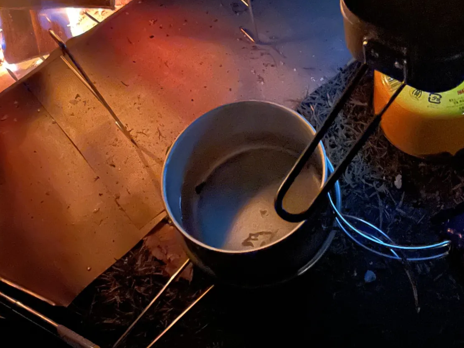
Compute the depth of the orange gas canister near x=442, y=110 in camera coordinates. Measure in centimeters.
59 cm.
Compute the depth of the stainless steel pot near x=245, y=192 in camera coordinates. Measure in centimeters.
61 cm.
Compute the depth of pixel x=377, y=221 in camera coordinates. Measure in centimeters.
64 cm.
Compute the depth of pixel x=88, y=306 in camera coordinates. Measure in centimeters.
60 cm.
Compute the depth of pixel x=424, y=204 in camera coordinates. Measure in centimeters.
64 cm.
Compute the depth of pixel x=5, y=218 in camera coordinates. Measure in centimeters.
62 cm.
